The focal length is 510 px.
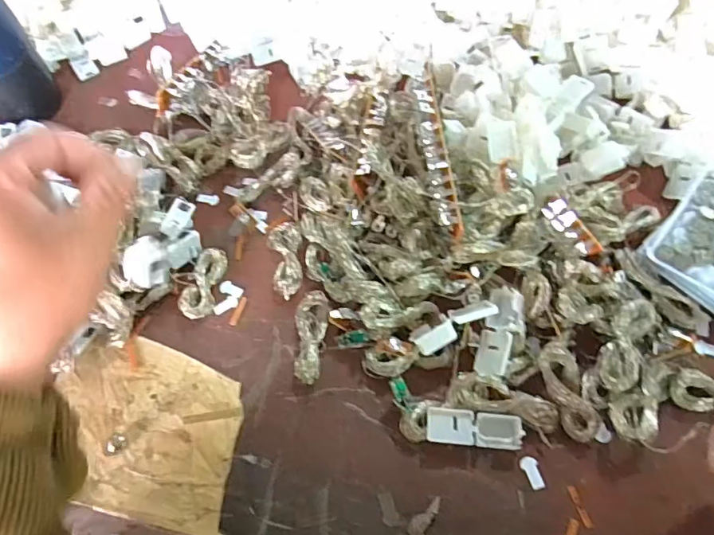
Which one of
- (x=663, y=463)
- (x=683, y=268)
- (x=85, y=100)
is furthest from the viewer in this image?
(x=85, y=100)

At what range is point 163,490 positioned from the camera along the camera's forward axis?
0.308 metres

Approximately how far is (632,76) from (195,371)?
0.401 meters

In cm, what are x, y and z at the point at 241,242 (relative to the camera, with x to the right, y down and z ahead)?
(-8.8, -1.9, 38.4)

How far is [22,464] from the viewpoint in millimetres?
196

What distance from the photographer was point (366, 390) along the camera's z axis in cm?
32.8

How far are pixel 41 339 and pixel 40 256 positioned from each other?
0.033m

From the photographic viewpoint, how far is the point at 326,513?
295 mm

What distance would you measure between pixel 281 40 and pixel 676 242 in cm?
36.9

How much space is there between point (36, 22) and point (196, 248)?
30.8 cm

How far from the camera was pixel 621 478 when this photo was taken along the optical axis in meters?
0.297

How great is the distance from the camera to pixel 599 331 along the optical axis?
1.046 feet

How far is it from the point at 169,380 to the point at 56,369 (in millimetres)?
71

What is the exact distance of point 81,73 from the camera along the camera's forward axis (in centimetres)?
48.0

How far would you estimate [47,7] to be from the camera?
48.5cm

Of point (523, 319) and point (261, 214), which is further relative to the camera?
point (261, 214)

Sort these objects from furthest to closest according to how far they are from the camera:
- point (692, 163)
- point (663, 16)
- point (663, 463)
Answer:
point (663, 16) → point (692, 163) → point (663, 463)

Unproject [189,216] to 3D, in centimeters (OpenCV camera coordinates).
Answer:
(-12.0, -3.7, 36.4)

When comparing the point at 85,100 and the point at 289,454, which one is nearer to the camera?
the point at 289,454

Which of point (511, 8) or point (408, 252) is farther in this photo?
point (511, 8)

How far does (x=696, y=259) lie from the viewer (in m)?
0.327

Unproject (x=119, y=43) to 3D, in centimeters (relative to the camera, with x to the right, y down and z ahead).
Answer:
(-23.0, -21.8, 49.3)

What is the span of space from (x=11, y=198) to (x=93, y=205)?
0.102 ft
